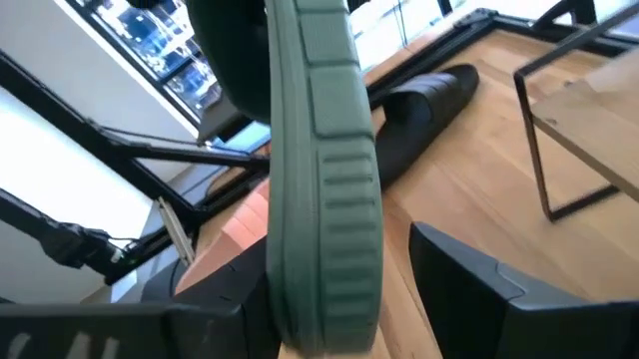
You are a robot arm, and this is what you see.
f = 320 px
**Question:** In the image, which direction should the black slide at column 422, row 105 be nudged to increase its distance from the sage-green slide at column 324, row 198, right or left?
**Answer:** Right.

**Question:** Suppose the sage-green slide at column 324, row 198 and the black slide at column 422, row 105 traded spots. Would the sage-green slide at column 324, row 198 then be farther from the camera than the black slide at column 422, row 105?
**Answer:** Yes.

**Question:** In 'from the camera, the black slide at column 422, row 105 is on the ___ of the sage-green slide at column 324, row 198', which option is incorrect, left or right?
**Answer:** Left.

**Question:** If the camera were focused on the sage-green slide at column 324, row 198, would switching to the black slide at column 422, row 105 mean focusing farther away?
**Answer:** Yes.

